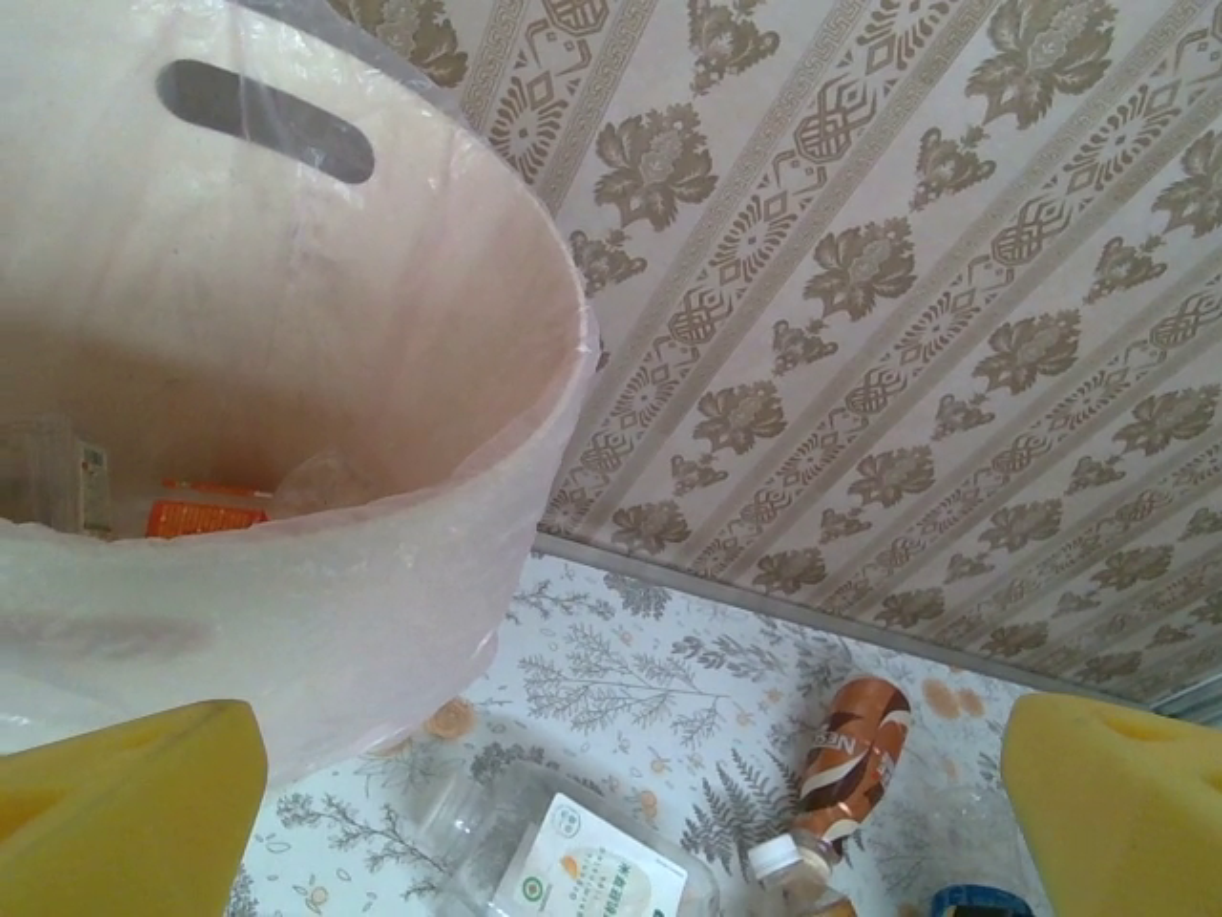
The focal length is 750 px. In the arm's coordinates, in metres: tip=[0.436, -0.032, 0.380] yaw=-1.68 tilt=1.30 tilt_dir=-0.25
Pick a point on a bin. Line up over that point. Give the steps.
Bin: pixel (552, 327)
Going straight down, the gripper lands: below the picture
Gap right in the picture ≈ 0.006 m
Gap up in the picture ≈ 0.191 m
Picture right, in the arm's axes = (cos(yaw), sin(yaw)) = (cos(-1.68), sin(-1.68)) = (-0.109, -0.994)
Picture up, in the arm's axes = (-sin(yaw), cos(yaw)) = (0.994, -0.109)
Move = gap right * picture right + gap up * picture up = 0.006 * (-0.109, -0.994) + 0.191 * (0.994, -0.109) = (0.189, -0.027) m
Target = tip + move = (0.436, -0.032) + (0.189, -0.027) = (0.625, -0.059) m
Length of the move = sqrt(0.189^2 + (-0.027)^2) = 0.191 m
Lined up before the move (within 0.02 m)? 0.191 >= 0.02, so no
